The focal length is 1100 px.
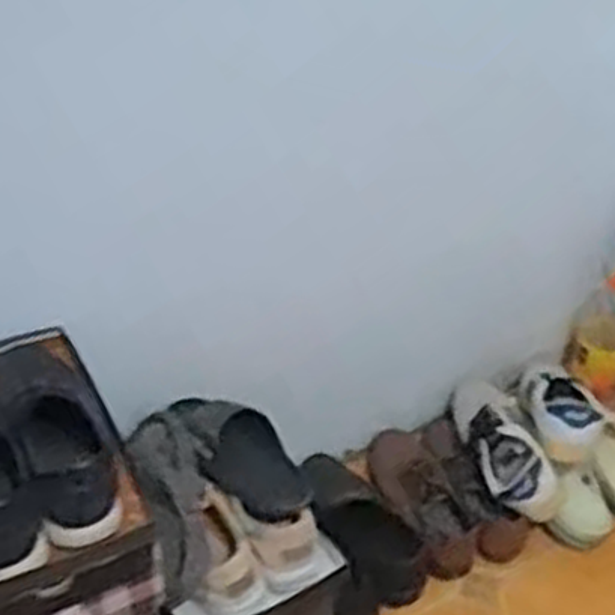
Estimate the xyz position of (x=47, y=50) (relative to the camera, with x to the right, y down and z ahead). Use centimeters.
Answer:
(-24.5, -24.2, 101.5)

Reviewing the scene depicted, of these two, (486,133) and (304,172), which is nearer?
(304,172)

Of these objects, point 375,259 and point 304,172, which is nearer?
point 304,172

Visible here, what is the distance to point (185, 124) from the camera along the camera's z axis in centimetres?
125.5

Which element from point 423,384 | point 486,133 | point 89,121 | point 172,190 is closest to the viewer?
point 89,121

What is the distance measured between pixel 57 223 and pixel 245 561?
1.516 feet

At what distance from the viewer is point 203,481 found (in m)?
1.354

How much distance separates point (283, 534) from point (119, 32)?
64.6 cm

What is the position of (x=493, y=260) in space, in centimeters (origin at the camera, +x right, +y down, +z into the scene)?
(29.5, -7.4, 175.2)

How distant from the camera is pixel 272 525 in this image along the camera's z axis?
137.2 centimetres

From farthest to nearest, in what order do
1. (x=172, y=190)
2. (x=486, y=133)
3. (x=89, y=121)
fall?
(x=486, y=133) → (x=172, y=190) → (x=89, y=121)

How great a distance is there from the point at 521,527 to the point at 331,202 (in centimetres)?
58.5

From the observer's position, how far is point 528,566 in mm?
1672

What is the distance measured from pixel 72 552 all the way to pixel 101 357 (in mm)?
451

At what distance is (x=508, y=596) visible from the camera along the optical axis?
64.05 inches

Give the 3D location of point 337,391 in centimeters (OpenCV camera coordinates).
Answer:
(4.7, 13.2, 175.1)

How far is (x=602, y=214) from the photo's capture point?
5.857 feet

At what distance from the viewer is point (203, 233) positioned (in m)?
1.435

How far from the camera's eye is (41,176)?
121.3 cm

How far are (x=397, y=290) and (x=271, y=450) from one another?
1.292ft

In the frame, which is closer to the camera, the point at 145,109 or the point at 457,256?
the point at 145,109

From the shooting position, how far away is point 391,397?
5.931ft

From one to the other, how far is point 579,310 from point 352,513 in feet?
1.784
